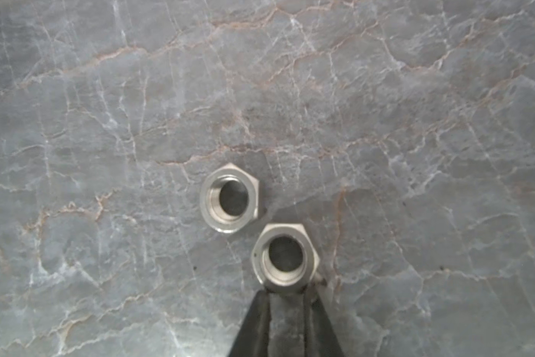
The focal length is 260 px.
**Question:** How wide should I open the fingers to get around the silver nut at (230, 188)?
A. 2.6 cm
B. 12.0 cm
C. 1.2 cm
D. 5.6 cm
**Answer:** A

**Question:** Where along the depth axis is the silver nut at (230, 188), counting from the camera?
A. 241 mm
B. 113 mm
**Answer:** B

